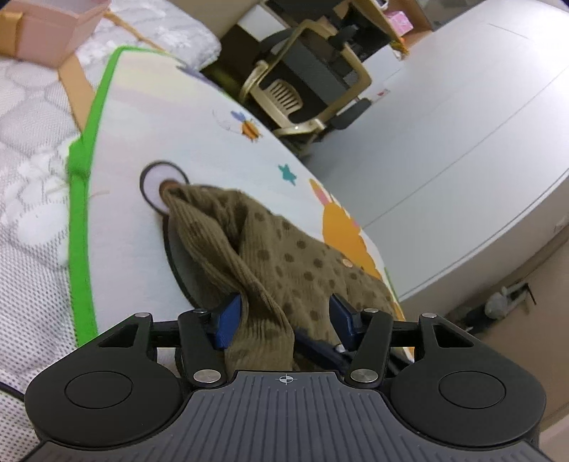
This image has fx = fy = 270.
Q: camera distance: the spot at (182, 282) less than the spot at (225, 144)?
A: yes
Q: Please tell me the depth of the spot at (345, 241) as seen from the camera.
A: 486 millimetres
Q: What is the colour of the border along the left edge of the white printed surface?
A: Bright green
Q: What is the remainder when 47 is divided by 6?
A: 5
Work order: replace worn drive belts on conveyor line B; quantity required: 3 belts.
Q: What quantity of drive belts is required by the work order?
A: 3 belts
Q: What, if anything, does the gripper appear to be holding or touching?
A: The gripper appears to be touching a brown, patterned length of material.
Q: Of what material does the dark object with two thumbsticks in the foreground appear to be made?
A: Black plastic
